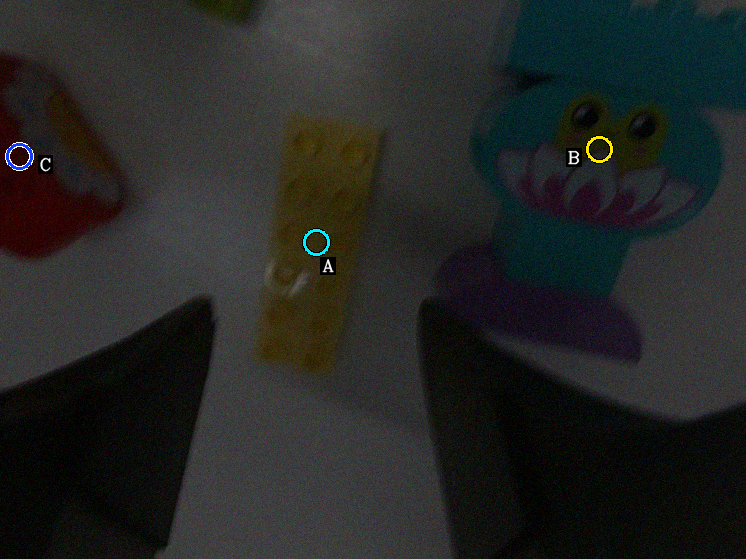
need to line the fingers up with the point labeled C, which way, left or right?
left
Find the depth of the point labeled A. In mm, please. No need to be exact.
183 millimeters
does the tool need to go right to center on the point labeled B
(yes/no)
yes
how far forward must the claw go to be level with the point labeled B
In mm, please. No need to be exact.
29 millimeters
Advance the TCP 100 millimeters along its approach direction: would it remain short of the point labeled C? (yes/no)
no
